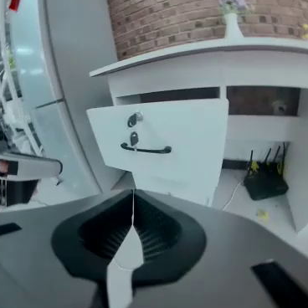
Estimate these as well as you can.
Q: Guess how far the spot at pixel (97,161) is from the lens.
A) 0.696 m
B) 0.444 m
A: A
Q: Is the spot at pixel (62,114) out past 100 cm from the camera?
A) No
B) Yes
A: A
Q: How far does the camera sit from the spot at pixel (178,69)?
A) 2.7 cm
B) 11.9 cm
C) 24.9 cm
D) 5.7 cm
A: C
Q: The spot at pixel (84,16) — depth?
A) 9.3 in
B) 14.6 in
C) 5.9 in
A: B
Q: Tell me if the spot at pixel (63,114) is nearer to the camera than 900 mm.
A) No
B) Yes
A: B
